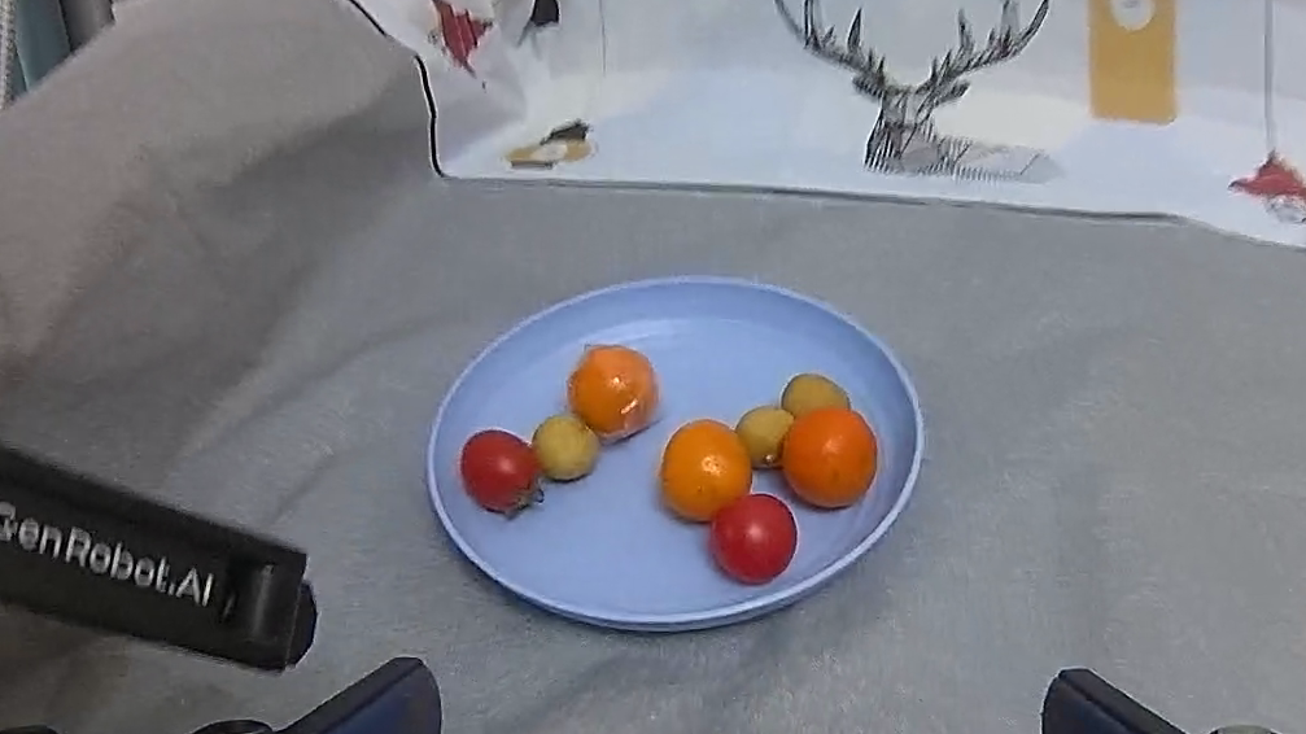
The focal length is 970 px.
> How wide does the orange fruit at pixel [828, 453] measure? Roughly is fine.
36 millimetres
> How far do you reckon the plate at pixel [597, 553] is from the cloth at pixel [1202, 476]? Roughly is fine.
249 millimetres
